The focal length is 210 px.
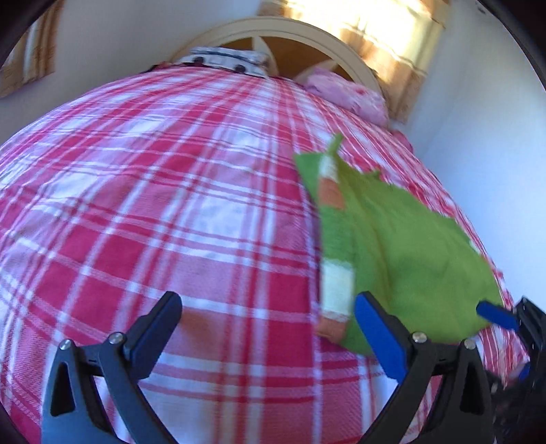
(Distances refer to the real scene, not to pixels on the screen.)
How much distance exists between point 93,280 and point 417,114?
7.376ft

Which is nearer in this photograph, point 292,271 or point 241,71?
point 292,271

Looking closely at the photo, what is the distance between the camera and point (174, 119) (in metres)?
0.280

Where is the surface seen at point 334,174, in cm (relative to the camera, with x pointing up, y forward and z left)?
(5.0, 20.7, -6.3)

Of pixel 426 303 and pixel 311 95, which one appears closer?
pixel 426 303

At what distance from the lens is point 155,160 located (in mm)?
197

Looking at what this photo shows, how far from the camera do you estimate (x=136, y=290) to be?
10.2cm

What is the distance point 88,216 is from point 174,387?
14.2 cm

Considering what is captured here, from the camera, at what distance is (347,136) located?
0.529 metres

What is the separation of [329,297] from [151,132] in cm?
29.4

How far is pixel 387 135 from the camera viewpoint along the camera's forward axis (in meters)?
1.004

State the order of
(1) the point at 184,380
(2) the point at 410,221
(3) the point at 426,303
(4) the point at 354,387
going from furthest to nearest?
1. (2) the point at 410,221
2. (3) the point at 426,303
3. (4) the point at 354,387
4. (1) the point at 184,380

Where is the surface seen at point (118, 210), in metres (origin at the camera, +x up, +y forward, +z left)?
(0.011, 0.136, 0.125)

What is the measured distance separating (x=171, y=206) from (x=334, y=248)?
13.5cm

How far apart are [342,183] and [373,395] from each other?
0.199 meters

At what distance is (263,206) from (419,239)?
0.636ft

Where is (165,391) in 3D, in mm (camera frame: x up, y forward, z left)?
(-85, 69, 54)

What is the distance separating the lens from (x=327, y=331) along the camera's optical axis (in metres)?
0.115

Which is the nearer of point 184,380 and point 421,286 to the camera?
point 184,380

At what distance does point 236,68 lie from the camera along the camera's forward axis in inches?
39.46

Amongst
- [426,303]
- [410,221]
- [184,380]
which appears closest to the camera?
[184,380]

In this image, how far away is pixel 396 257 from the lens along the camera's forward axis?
17.0cm

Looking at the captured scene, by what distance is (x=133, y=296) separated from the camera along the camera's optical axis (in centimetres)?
9.8
